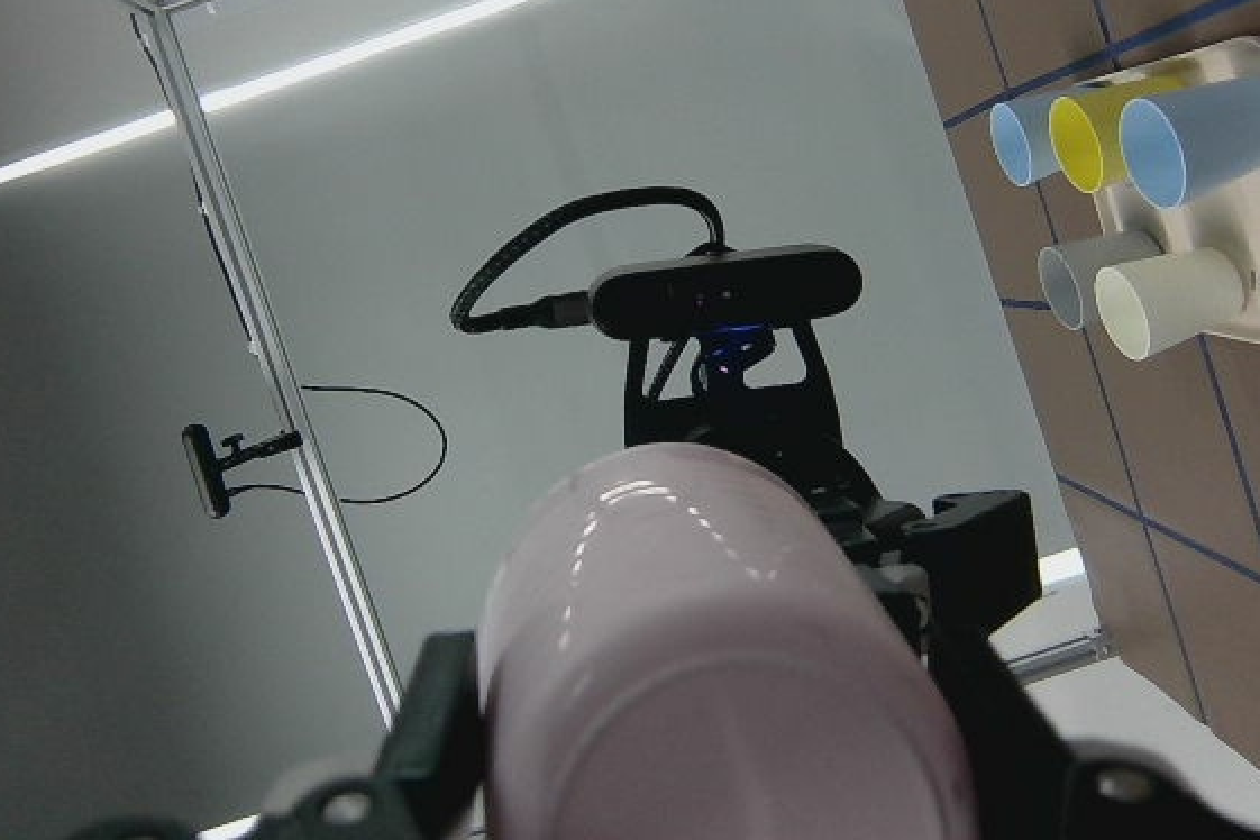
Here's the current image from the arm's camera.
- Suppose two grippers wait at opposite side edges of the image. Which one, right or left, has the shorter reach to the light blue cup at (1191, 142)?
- Right.
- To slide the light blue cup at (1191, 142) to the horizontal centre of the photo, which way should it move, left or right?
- Left.
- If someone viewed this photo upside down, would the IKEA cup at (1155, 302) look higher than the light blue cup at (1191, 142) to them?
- Yes.
